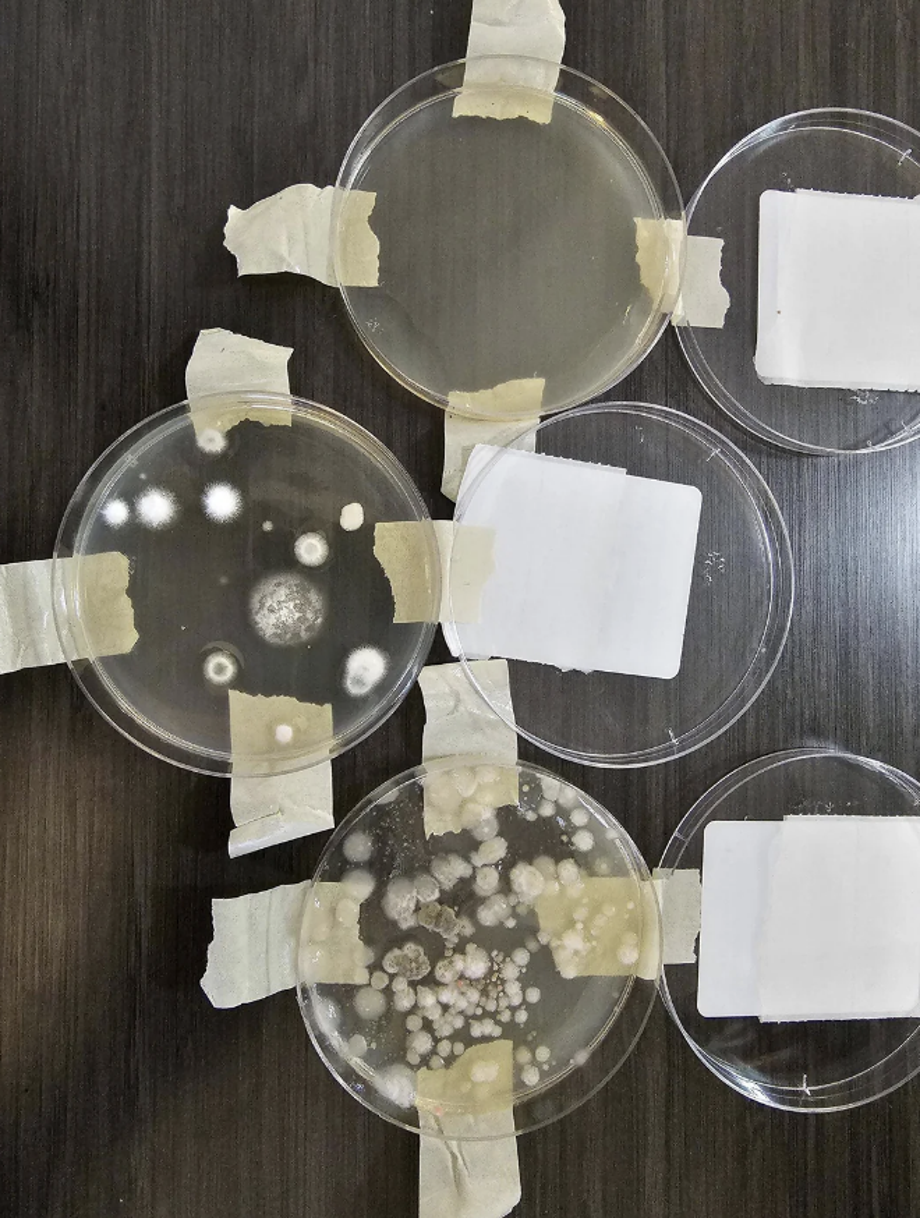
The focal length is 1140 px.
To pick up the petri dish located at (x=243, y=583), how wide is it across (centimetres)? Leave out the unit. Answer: 9.6
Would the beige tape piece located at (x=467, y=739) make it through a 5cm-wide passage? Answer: Yes.
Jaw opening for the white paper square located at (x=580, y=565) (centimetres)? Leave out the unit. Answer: 5.6
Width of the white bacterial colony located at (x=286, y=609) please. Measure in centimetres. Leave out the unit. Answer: 1.9
